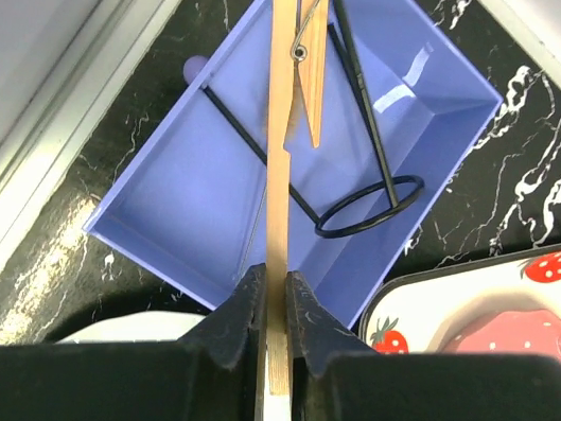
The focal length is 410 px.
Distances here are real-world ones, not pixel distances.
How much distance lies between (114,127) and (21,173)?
67 mm

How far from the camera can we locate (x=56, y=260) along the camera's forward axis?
10.87 inches

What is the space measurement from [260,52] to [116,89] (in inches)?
4.07

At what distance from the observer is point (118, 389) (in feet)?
0.104

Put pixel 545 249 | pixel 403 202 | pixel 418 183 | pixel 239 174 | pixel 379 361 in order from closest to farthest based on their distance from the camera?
pixel 379 361 < pixel 403 202 < pixel 418 183 < pixel 239 174 < pixel 545 249

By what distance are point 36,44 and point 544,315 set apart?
0.456 meters

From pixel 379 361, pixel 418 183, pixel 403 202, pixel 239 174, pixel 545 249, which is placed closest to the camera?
pixel 379 361

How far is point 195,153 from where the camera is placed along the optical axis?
0.962ft

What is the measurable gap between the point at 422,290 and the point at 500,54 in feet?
0.724

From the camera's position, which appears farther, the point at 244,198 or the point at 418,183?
the point at 244,198

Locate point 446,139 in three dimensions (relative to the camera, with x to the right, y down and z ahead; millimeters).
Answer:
(124, -53, 306)

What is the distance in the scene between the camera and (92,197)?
280mm

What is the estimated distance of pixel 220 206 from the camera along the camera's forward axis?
0.989ft

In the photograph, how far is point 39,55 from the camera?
0.820 ft

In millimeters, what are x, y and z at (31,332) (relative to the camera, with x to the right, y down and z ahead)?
(-167, 82, 274)

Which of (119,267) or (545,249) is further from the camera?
(545,249)

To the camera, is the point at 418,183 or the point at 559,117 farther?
the point at 559,117

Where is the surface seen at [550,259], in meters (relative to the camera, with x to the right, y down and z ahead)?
(0.266, 0.048, 0.398)

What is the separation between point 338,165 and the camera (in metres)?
0.326

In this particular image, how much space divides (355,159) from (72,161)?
0.675 ft

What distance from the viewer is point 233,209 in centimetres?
30.4

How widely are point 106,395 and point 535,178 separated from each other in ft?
1.462

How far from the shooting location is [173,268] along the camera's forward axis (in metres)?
0.260
